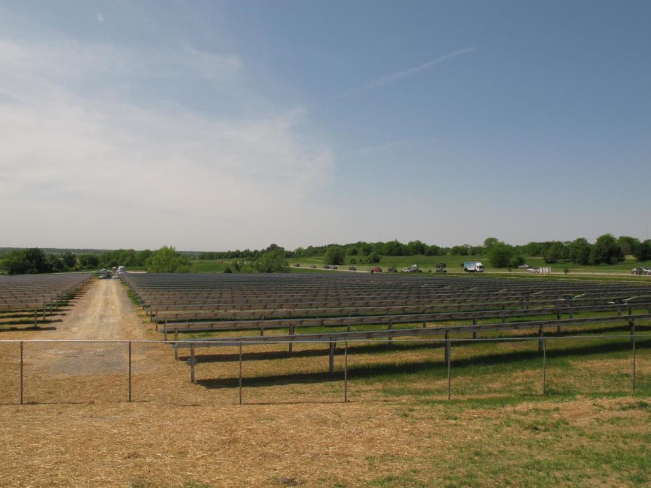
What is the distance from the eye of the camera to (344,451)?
7008 mm

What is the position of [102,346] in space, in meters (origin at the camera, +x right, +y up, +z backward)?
(-7.93, -3.66, -16.70)

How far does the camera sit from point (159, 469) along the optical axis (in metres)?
6.25

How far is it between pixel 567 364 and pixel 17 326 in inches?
918

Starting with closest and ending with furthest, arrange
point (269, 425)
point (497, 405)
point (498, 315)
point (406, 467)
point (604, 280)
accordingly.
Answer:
point (406, 467) → point (269, 425) → point (497, 405) → point (498, 315) → point (604, 280)

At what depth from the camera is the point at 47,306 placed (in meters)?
28.2

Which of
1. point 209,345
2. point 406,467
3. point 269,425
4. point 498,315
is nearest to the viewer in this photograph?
point 406,467

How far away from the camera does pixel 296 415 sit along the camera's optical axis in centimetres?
884

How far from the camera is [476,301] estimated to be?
2650 centimetres

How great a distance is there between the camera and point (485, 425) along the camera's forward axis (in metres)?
8.27

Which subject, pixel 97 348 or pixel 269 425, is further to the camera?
pixel 97 348

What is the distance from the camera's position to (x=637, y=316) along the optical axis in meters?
16.4

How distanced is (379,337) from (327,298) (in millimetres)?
13072

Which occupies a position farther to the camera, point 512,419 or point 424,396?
point 424,396

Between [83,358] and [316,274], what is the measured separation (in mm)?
58996

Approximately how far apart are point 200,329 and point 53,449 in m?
9.37

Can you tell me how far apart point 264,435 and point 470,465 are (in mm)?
3216

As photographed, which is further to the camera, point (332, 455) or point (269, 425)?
point (269, 425)

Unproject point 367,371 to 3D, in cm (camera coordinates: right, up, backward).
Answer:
(114, -351, -1288)

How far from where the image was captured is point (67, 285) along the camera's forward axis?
40.6 m

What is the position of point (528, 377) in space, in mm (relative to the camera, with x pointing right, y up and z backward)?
(5371, -3542, -12414)

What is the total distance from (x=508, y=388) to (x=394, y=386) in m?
2.78

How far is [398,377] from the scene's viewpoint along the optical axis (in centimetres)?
1229
